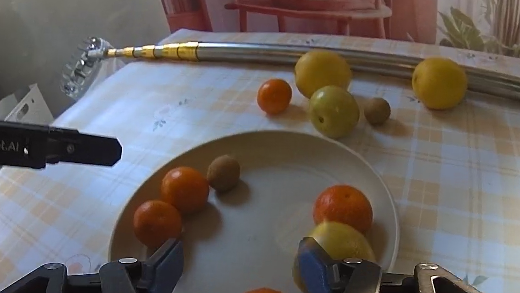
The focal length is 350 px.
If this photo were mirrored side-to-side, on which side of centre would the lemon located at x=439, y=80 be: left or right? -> left
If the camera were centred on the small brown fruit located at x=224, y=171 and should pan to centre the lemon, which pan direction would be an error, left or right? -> left
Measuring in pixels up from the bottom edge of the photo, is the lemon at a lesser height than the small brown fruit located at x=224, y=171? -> no
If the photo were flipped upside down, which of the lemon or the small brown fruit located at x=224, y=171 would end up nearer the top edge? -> the small brown fruit
